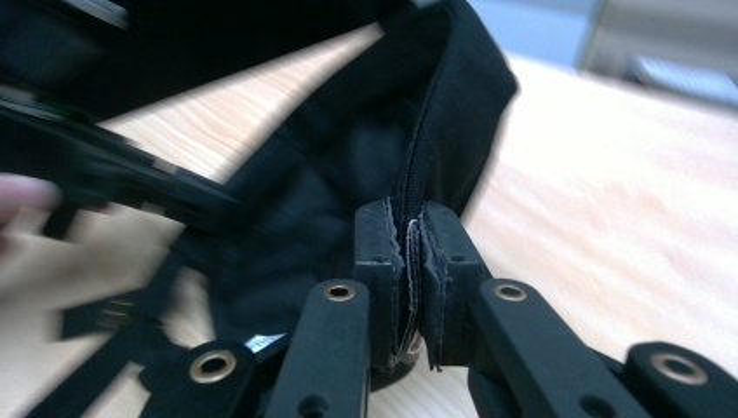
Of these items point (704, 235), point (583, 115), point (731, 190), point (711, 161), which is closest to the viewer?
point (704, 235)

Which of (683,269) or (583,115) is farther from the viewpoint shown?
(583,115)

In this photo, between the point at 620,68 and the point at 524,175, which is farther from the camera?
the point at 620,68

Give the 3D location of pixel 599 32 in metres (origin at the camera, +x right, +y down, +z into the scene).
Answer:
(0.701, -0.537, 1.130)

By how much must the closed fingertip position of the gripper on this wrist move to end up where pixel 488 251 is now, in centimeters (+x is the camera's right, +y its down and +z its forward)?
(6.4, 1.7, 11.5)

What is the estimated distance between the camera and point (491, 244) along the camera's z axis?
0.758ft

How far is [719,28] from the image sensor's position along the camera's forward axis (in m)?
0.980

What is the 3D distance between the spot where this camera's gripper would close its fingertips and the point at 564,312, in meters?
0.133

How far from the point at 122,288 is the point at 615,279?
10.94 inches

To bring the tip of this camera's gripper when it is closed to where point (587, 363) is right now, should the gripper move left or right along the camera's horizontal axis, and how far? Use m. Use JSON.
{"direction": "right", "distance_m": 0.022}

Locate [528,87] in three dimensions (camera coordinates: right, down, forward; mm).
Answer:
(166, -126, 389)

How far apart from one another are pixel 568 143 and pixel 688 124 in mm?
119

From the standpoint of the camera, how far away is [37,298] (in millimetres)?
208

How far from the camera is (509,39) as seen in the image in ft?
4.200

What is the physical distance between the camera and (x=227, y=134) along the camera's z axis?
1.087ft

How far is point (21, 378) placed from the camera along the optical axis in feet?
0.577

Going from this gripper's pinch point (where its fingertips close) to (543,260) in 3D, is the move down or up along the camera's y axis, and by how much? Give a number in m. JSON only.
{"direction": "down", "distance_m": 0.021}

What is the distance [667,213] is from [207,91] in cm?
41.6

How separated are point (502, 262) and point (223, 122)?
27.0 cm

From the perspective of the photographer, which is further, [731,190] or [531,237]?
[731,190]

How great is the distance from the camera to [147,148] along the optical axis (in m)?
0.317

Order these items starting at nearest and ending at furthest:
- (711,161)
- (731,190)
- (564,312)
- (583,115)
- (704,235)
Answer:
(564,312) → (704,235) → (731,190) → (711,161) → (583,115)

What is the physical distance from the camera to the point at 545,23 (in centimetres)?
119.5

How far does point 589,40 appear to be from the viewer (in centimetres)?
115.8

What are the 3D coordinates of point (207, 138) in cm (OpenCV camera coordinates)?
(-13.9, -6.2, 32.9)

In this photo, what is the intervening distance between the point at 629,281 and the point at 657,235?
0.049 meters
